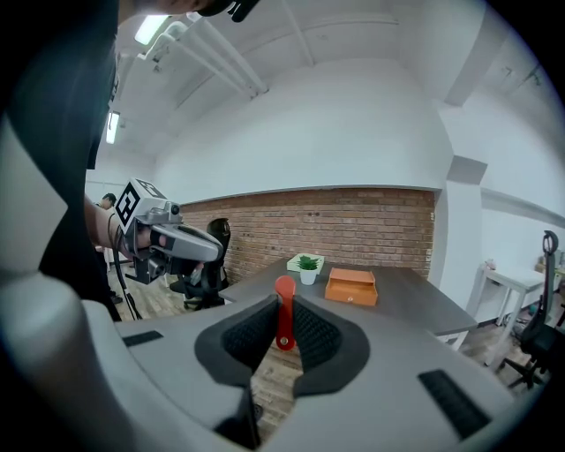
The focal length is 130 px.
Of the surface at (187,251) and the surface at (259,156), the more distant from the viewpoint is the surface at (259,156).
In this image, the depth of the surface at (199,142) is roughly 1.83 metres.
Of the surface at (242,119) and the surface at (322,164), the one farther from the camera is the surface at (242,119).
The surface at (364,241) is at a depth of 1.08 metres.
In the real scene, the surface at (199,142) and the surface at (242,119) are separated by 0.97 metres, point to point.
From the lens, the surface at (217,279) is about 1.30 metres away.
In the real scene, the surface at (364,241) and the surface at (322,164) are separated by 0.77 metres, point to point.
